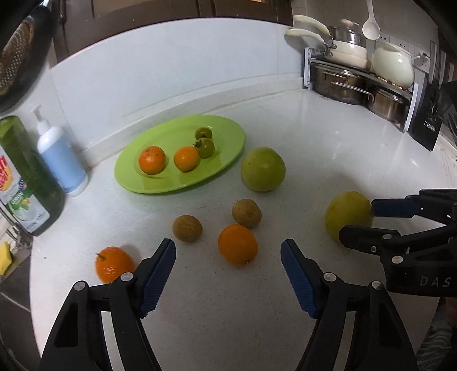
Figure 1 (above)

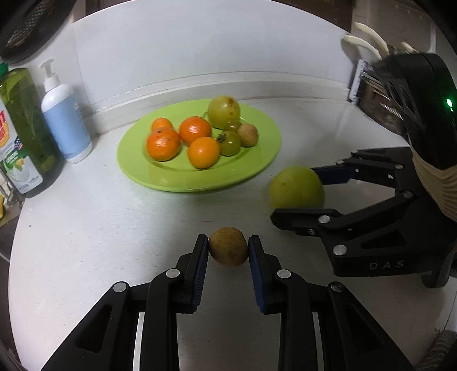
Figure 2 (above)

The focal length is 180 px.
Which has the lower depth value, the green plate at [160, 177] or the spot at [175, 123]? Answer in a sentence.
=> Between the green plate at [160, 177] and the spot at [175, 123], the one closer to the camera is the green plate at [160, 177].
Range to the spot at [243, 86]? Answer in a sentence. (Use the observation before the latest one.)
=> The image puts the spot at [243, 86] at a depth of 0.432 m.
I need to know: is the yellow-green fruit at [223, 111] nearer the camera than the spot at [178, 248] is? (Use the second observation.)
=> Nope
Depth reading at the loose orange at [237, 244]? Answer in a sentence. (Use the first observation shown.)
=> The loose orange at [237, 244] lies at roughly 0.134 m from the camera.
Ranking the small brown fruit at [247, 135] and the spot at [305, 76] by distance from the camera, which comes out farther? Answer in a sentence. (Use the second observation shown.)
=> Checking the small brown fruit at [247, 135] against the spot at [305, 76], the farther from the camera turns out to be the spot at [305, 76].
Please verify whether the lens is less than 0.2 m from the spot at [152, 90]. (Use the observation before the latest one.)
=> Nope
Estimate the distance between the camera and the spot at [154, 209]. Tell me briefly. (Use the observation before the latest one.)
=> The scene depth at the spot at [154, 209] is 0.204 m.
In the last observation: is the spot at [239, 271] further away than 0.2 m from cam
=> Nope
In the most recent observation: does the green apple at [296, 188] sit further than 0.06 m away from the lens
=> Yep
